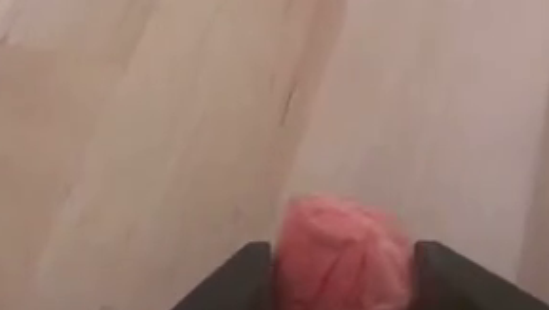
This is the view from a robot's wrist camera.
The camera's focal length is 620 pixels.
The spot at <399, 115> is how far from the camera? A rough figure will do. Tell me briefly. Answer: Approximately 10 cm.
Find the distance between the spot at <133, 99> and the camera. A rough figure will do. Tell me briefly. Answer: Roughly 12 cm.
From the viewpoint of this shot, is the spot at <472, 67> under 7 cm away? Answer yes or no. Answer: No
